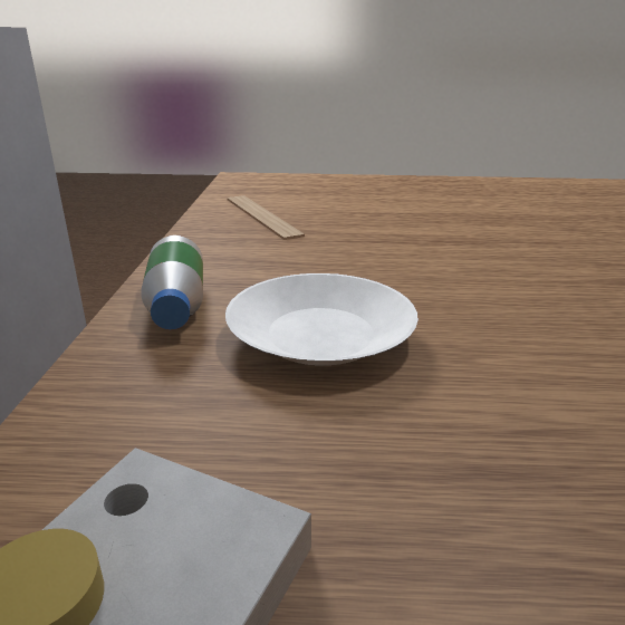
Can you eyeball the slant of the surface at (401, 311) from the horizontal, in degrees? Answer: 35°.
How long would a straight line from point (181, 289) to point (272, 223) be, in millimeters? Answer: 289 mm.
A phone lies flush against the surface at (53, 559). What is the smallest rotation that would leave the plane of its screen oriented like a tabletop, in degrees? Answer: 0°.
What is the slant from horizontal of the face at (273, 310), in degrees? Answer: 28°.
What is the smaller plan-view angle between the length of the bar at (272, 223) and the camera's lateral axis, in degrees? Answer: 62°.
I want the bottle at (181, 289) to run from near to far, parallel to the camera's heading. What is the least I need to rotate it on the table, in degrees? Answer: 10°.
